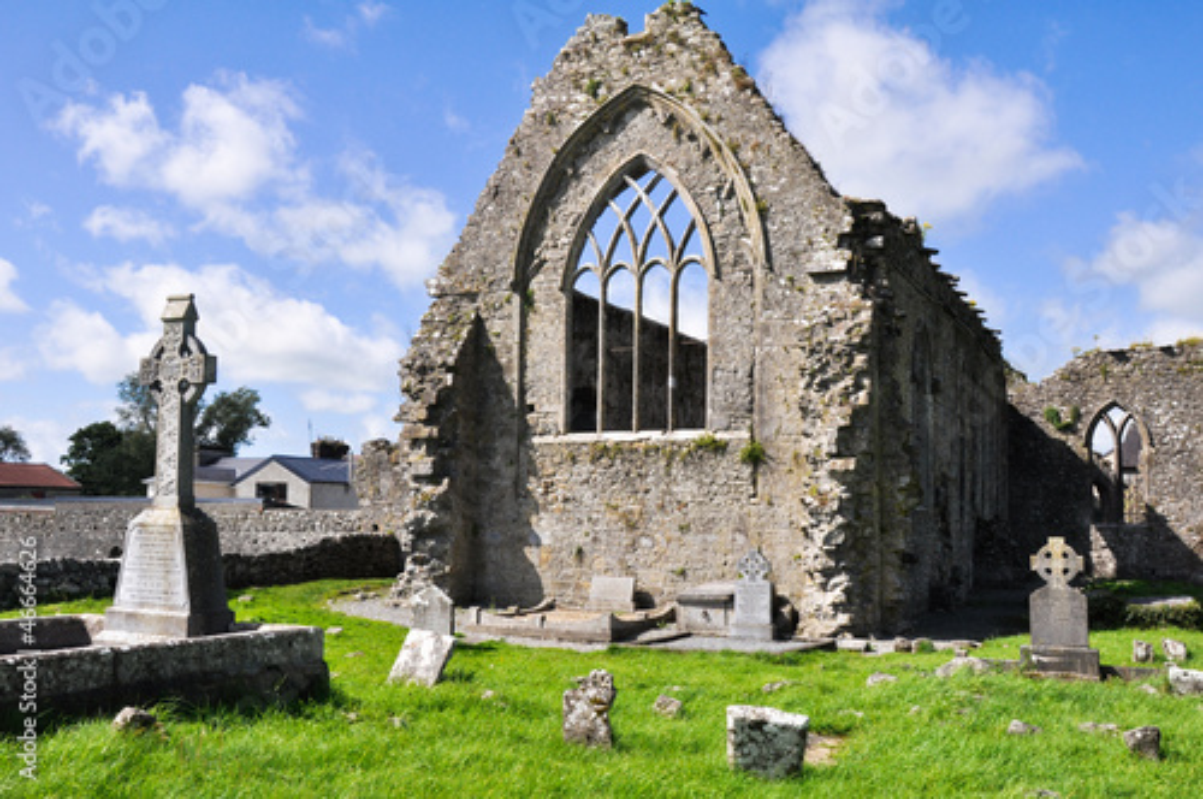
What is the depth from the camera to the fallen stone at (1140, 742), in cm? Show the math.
Edge pixels: (1123, 738), (1162, 738)
Actual size across the line of sight ≈ 25.6 cm
Size in pixels = 1162 − 1123 = 39 px
Focal length ≈ 1040 px
Depth = focal length × actual size / size in pixels = 1040 × 25.6 / 39 = 682.7 cm
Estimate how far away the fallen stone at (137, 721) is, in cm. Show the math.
Edge pixels: (112, 722), (157, 719)
Actual size across the line of sight ≈ 25.2 cm
Size in pixels = √((157 − 112)² + (722 − 719)²) = 45 px
Depth = focal length × actual size / size in pixels = 1040 × 25.2 / 45 = 582.4 cm
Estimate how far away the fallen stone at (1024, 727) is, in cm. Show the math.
Edge pixels: (1006, 727), (1039, 728)
Actual size across the line of sight ≈ 23.2 cm
Size in pixels = √((1039 − 1006)² + (728 − 727)²) = 33 px
Depth = focal length × actual size / size in pixels = 1040 × 23.2 / 33 = 731.2 cm
